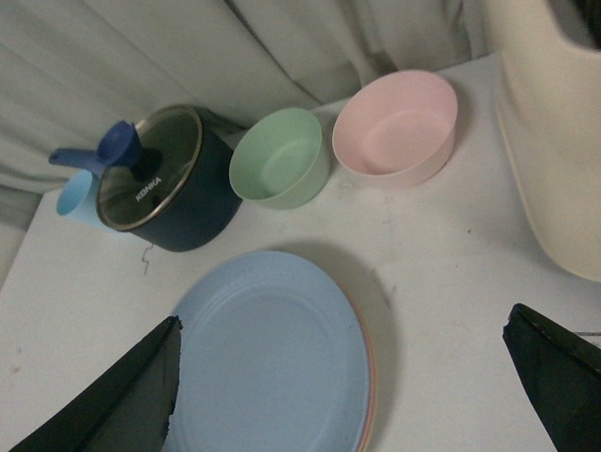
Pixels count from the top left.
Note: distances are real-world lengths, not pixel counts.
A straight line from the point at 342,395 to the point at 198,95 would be 14.1 in long.
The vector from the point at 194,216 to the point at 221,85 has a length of 5.9 in.
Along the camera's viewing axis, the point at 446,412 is 11.1 in out.
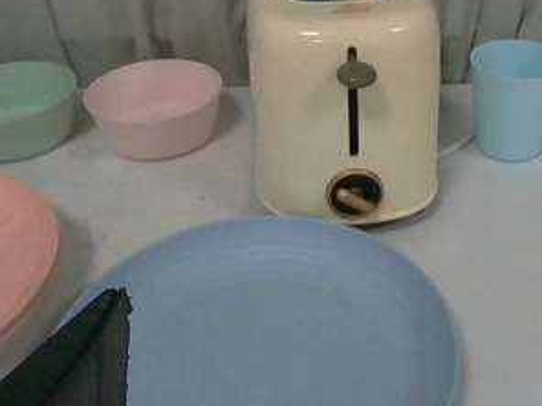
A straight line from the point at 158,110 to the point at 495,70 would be 12.3 in long.
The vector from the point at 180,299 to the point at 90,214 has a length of 5.3 in.
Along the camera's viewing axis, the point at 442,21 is 25.8 in out.
